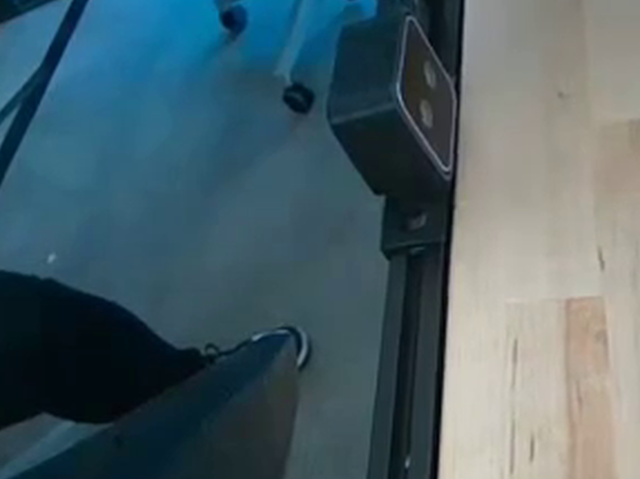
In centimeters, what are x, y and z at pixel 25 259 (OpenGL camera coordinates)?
(-66.5, -4.6, -180.8)

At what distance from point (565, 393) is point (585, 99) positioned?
0.11m

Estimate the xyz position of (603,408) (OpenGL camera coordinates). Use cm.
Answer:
(8.0, -4.8, -19.4)

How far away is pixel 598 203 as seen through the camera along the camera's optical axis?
0.752ft

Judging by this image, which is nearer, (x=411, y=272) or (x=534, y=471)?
(x=534, y=471)

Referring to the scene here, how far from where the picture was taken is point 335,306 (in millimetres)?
1316

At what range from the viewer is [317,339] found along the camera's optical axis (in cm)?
129.5

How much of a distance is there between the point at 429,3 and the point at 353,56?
105mm

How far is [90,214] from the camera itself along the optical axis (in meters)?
1.79

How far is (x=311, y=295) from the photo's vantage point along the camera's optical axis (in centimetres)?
135.8

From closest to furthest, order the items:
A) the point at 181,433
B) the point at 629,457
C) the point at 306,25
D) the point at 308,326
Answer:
the point at 181,433
the point at 629,457
the point at 308,326
the point at 306,25

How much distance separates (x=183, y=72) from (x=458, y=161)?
1.77 metres

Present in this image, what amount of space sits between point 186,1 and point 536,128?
6.668 ft

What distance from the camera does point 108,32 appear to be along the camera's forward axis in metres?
2.24

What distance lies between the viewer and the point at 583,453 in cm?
19.0

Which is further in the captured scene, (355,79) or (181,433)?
(355,79)

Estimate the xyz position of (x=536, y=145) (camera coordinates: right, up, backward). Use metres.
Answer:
(0.079, 0.034, -0.254)

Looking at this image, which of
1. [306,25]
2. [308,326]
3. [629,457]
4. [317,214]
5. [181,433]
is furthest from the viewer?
[306,25]

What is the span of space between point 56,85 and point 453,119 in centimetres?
211.4

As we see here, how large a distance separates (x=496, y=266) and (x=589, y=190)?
41mm

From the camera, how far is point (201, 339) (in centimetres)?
142.1

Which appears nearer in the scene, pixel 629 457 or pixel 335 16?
pixel 629 457

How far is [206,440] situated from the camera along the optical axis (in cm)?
7.6
